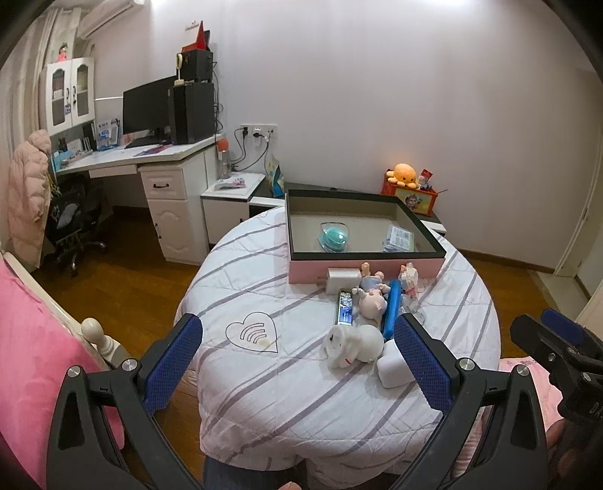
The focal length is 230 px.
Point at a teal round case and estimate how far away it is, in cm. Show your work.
Pixel: (334, 236)
Opposite edges: (318, 237), (348, 237)
Apparent size = 348 − 318 = 30 px
Real size ≈ 5.4 cm
Distance from the camera = focal length × real size / apparent size = 230 × 5.4 / 30 = 41.4 cm
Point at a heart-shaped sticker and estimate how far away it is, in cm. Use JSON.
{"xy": [251, 332], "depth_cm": 27.8}
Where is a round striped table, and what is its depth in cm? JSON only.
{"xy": [264, 377], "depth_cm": 23.1}
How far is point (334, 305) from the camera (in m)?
0.325
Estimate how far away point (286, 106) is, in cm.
123.9
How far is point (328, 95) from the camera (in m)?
1.168
